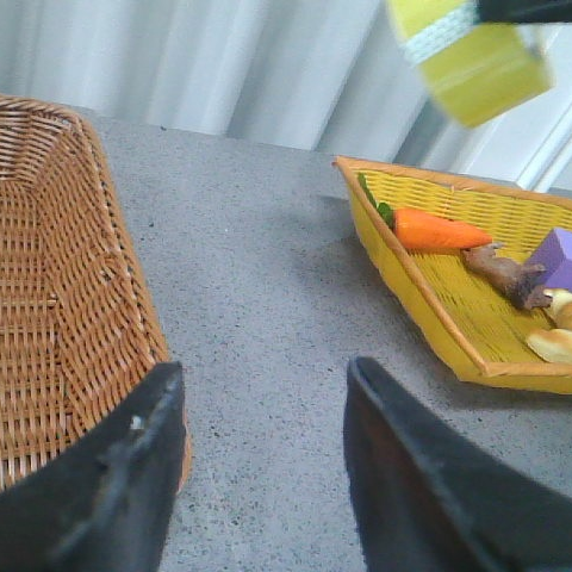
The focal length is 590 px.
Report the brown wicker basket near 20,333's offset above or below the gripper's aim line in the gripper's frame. 3.4 inches down.
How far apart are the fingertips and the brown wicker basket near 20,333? ~10.4 inches.
